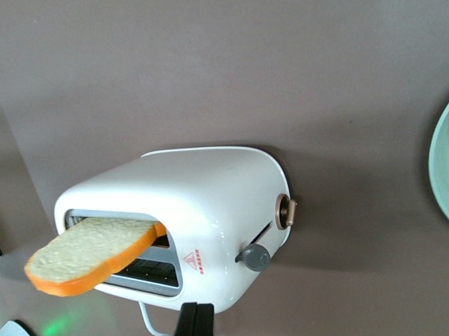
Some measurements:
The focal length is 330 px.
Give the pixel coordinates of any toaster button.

[253, 256]

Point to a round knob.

[285, 212]

